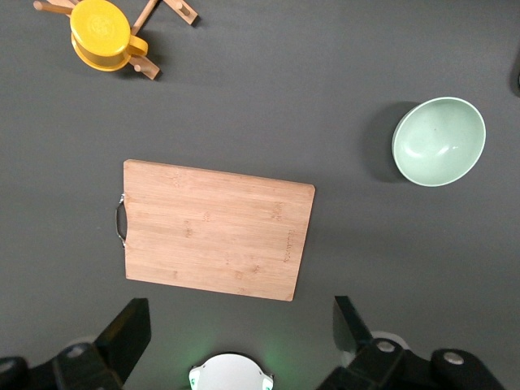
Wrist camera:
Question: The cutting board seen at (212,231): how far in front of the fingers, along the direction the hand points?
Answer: 40.8cm

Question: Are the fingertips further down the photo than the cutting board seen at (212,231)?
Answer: yes

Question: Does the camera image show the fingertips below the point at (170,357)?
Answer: no

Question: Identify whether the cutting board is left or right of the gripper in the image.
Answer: left

